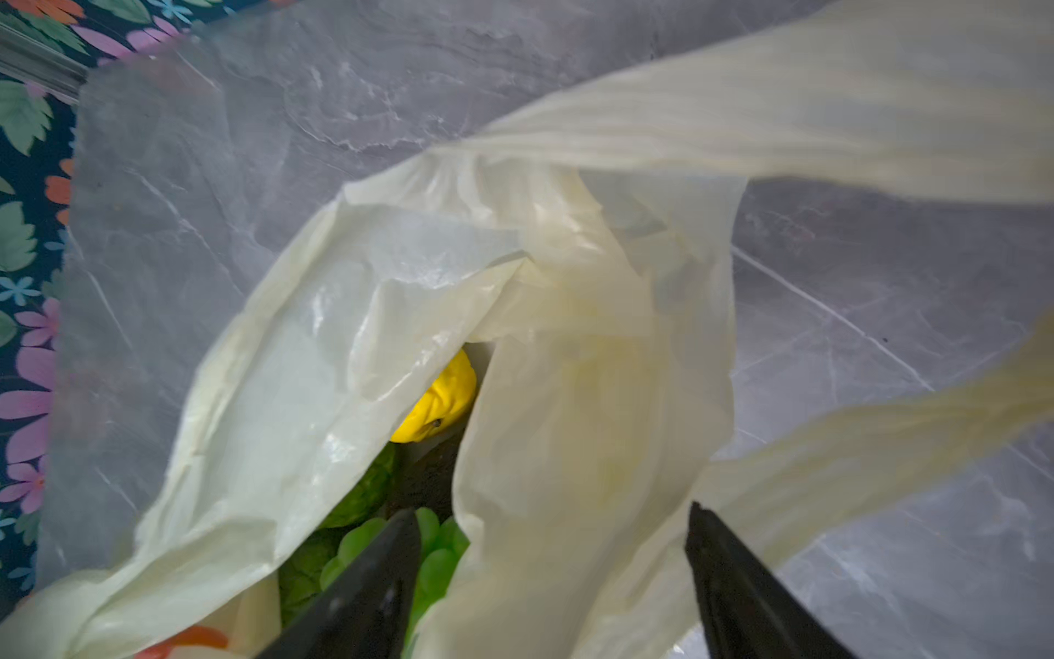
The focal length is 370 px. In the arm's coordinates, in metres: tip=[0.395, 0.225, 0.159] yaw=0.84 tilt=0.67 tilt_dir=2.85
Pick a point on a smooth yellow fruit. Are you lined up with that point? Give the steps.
Smooth yellow fruit: at (444, 403)
Spot straight below the gripper: (617, 439)
Gap right in the picture ~ -0.097 m
Gap up in the picture ~ 0.021 m
Picture right, in the arm's axes = (cos(yaw), sin(yaw)) = (cos(0.84), sin(0.84)) = (0.667, 0.745)
Picture up, in the arm's axes = (-sin(yaw), cos(yaw)) = (-0.745, 0.667)
Move = gap right * picture right + gap up * picture up = -0.097 * (0.667, 0.745) + 0.021 * (-0.745, 0.667) = (-0.080, -0.058) m
Goal = tip + move = (0.395, 0.225) + (-0.080, -0.058) = (0.315, 0.167) m
Length of the move = sqrt((-0.080)**2 + (-0.058)**2) = 0.099 m
Lined up (within 0.02 m)? 0.099 >= 0.02, so no
